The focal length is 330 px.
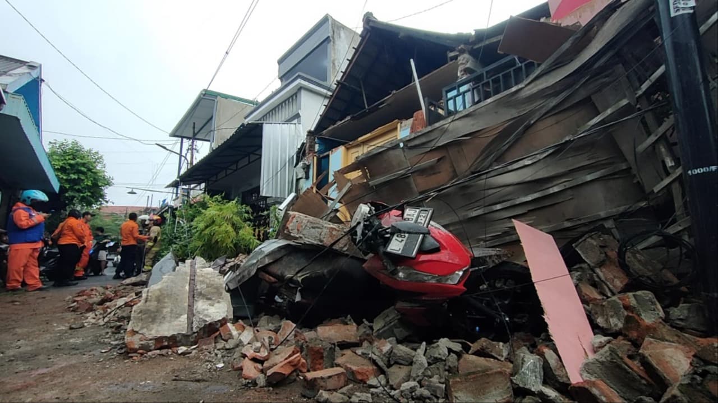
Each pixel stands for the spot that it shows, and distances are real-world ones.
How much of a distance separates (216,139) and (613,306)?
18865 millimetres

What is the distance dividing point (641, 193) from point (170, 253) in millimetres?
7544

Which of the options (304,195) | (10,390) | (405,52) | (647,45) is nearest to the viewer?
(10,390)

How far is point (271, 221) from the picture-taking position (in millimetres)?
8359

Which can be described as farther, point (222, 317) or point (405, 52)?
point (405, 52)

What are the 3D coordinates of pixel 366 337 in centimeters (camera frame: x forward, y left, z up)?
(301, -7, -125)

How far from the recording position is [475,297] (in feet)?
10.1

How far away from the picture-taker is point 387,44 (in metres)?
7.80

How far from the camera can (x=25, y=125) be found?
16.9 feet

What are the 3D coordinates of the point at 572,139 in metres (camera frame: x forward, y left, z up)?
(3.07, -1.99, 0.58)

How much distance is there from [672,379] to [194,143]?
23071 mm

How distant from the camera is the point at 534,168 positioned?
3.50 metres

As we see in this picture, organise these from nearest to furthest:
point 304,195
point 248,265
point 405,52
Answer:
point 248,265
point 304,195
point 405,52

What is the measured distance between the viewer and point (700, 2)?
2.61 m

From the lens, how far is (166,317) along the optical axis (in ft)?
10.2

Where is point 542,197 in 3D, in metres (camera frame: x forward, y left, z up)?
(3.50, -1.96, 0.05)

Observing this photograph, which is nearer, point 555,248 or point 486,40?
point 555,248

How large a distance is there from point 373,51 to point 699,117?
6747 mm

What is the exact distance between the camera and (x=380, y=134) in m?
7.30

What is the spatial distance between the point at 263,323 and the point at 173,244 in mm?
6684

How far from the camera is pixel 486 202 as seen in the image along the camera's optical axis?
3889 mm

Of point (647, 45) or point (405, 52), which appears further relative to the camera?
point (405, 52)

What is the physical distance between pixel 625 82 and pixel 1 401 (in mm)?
5246
